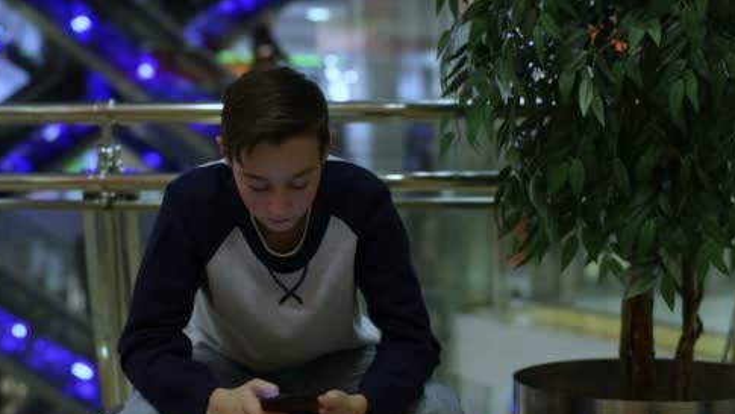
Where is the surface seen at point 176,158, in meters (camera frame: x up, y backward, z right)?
(0.41, -11.07, -1.63)

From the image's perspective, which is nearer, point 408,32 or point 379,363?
point 379,363

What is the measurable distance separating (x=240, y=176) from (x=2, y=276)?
7.30 meters

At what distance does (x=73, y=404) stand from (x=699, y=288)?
762 cm

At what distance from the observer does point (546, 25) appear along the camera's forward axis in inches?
82.7

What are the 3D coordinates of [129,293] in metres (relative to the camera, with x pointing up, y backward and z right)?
(-0.20, -3.04, -0.56)

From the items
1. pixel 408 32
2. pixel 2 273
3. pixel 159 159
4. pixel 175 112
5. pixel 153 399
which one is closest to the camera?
pixel 153 399

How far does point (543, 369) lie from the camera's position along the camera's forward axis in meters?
2.55

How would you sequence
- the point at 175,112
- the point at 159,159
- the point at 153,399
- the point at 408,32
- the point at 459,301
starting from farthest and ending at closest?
1. the point at 408,32
2. the point at 159,159
3. the point at 459,301
4. the point at 175,112
5. the point at 153,399

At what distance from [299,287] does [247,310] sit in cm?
9

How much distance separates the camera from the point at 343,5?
17.7 metres

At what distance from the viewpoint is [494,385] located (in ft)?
18.7

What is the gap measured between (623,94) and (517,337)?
4.14 metres

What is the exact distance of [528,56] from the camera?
2.22 metres

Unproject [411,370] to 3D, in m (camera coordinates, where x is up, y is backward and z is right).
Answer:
(-0.26, -2.07, 0.07)

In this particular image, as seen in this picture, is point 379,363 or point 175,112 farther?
point 175,112

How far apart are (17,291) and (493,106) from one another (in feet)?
23.8

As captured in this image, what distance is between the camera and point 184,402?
1.98m

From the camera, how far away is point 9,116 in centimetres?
290

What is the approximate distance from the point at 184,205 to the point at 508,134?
59 centimetres

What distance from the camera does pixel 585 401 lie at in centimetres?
226

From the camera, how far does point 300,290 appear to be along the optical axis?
2.17m

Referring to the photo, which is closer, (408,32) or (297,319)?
(297,319)
